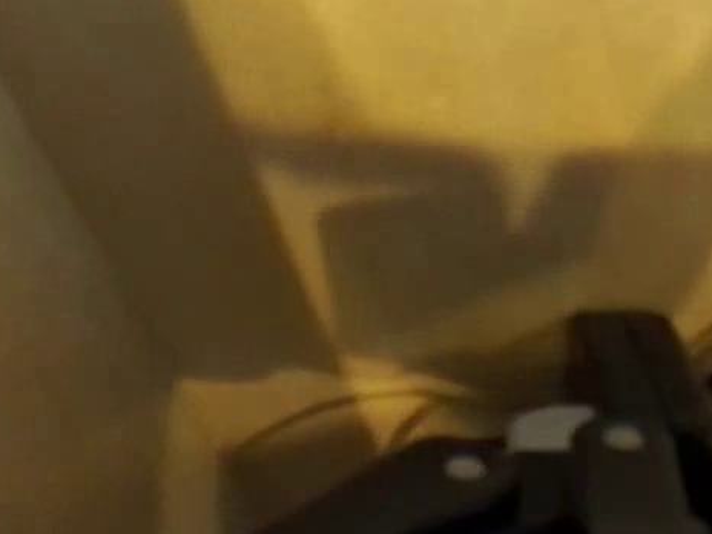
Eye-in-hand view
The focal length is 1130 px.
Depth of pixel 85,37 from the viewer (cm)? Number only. 13.3
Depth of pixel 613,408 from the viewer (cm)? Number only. 13.3
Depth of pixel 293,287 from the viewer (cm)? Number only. 16.2
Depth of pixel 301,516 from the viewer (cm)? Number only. 11.1
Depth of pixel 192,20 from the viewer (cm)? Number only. 13.2
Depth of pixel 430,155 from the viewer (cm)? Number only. 14.7
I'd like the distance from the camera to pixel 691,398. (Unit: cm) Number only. 13.6
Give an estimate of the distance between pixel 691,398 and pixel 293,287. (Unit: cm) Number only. 5.8
